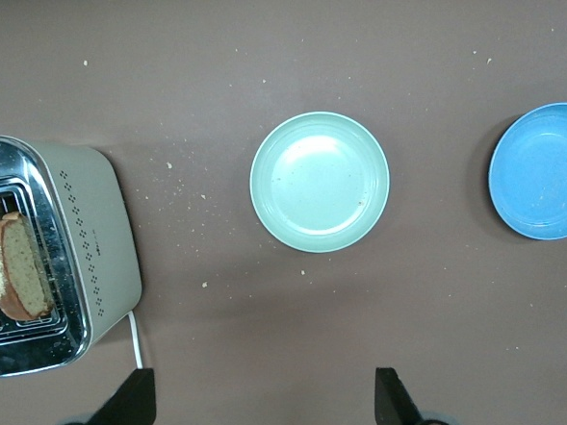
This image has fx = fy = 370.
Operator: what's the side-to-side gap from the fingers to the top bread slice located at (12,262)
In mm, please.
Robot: left 244 mm
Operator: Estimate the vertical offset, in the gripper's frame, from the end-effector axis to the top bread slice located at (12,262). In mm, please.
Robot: up 22 mm
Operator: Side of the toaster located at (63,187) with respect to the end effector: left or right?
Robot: left
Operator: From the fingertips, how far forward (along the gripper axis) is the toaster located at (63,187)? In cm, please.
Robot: 22.9 cm
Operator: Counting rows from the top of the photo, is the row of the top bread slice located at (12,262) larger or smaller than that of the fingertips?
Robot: smaller
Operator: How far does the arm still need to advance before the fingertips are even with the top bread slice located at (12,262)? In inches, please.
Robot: 6.9 in
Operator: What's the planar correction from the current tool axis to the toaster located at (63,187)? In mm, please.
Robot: left 226 mm; up 92 mm
